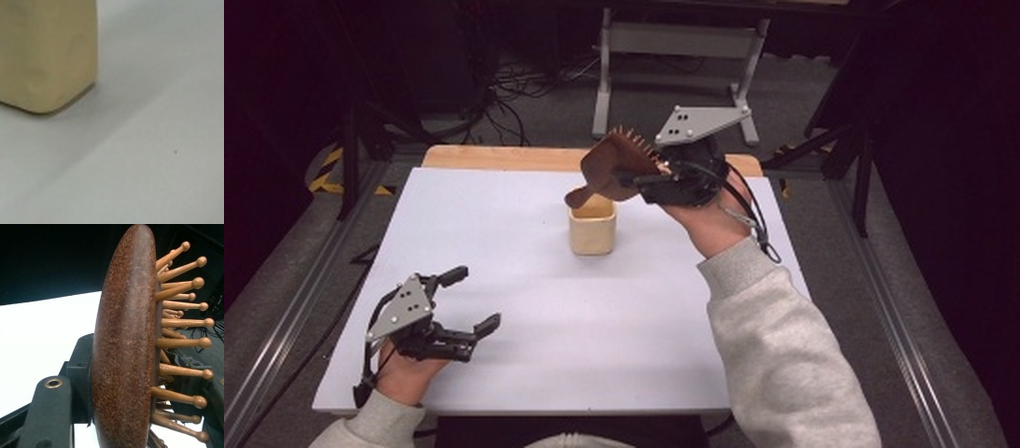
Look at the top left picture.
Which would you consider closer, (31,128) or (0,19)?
(0,19)

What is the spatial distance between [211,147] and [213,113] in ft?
0.138

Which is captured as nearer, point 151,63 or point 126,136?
point 126,136

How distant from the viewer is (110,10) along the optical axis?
51.6cm

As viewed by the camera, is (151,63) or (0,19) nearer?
(0,19)

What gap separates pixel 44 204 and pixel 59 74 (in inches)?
3.98

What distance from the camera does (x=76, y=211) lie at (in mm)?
230

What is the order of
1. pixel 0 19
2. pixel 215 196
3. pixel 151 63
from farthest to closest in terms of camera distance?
pixel 151 63 > pixel 0 19 > pixel 215 196

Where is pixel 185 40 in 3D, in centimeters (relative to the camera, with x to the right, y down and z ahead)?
(7.6, -7.5, 43.5)

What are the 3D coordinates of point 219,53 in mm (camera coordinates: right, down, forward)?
(103, -57, 404)

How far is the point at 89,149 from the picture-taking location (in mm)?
279

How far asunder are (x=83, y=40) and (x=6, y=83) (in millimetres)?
67

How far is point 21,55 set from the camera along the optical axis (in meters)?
0.284

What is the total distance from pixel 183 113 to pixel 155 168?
6.8 cm

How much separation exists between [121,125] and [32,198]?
9.4 centimetres

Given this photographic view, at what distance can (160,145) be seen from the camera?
282mm

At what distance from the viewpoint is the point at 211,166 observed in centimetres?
26.4

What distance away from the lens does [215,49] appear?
41.2 centimetres

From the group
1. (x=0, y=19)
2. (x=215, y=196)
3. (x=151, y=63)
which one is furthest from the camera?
(x=151, y=63)

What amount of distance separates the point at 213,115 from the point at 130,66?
0.102 meters

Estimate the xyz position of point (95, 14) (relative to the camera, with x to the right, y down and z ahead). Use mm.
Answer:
(-14, -75, 313)

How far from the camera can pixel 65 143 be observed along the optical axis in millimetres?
284

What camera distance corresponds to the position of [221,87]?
0.350 m
